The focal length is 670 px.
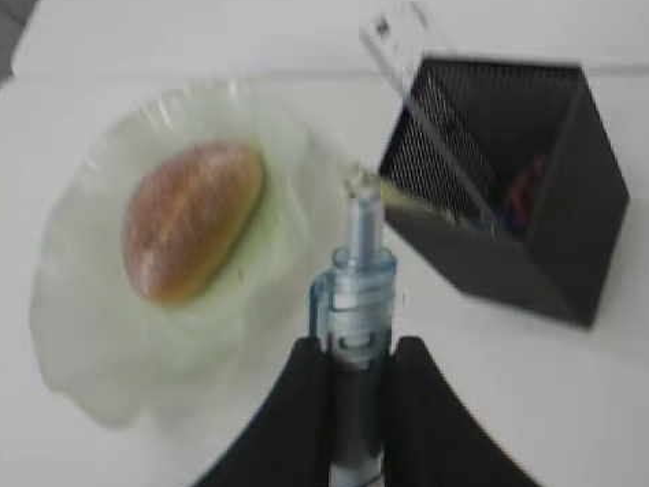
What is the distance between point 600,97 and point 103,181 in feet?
1.097

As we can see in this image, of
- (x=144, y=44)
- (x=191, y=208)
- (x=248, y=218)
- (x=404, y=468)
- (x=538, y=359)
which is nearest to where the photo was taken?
(x=404, y=468)

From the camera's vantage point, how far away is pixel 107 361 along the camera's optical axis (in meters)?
0.442

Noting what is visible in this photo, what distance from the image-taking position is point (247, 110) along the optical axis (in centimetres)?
44.2

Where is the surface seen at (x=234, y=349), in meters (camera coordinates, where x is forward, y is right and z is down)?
(0.422, -0.055, 0.065)

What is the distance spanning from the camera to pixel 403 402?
3.69 inches

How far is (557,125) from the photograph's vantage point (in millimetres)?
285

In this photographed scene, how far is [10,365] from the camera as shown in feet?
1.788

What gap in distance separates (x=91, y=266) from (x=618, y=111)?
1.159 feet

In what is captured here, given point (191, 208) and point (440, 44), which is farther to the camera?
point (191, 208)

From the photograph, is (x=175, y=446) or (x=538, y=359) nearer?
(x=538, y=359)

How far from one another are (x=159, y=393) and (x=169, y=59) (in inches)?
11.93

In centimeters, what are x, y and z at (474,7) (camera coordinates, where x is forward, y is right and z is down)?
(42.3, 9.6, -15.2)

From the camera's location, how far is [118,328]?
46.4cm

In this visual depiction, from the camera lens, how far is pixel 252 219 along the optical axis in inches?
17.95

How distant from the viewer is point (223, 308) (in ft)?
1.452

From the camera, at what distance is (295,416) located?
0.297ft

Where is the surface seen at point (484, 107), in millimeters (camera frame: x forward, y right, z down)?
(300, 72, -62)

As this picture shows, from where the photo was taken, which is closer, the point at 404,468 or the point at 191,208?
the point at 404,468

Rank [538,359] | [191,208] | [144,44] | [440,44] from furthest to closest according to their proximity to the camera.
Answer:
[144,44] > [191,208] > [538,359] > [440,44]

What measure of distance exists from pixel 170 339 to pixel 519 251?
0.280 meters

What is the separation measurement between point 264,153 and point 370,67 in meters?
0.094

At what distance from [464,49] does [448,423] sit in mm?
366
